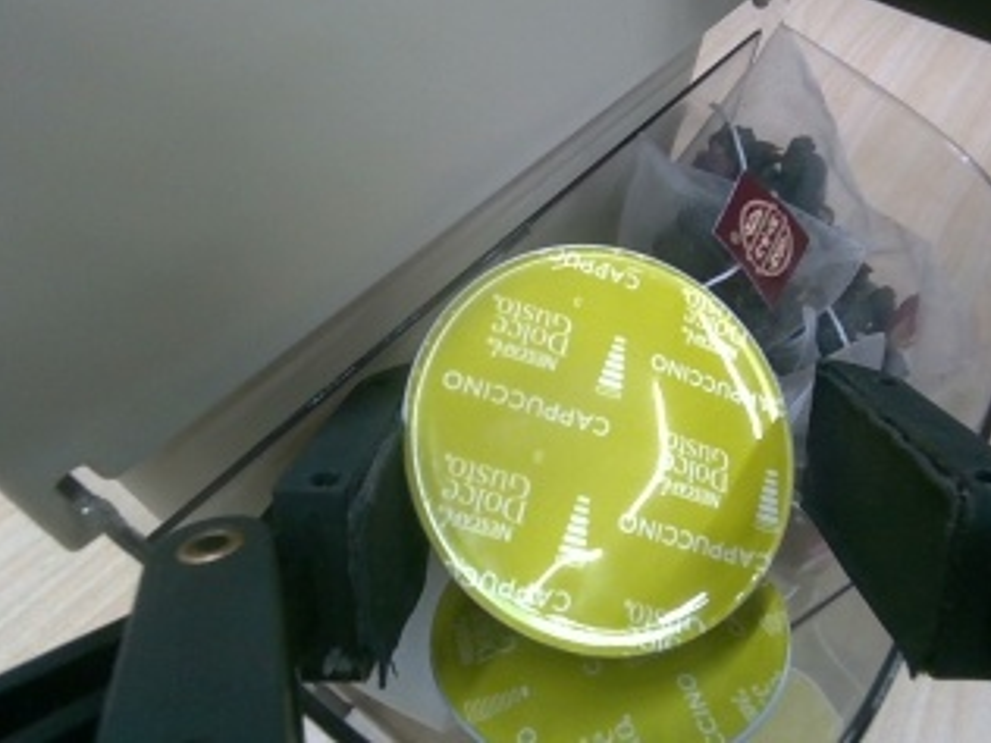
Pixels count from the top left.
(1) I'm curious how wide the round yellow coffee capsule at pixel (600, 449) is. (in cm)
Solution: Around 4.4 centimetres.
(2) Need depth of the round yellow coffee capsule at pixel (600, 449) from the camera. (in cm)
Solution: Around 7.7 centimetres.
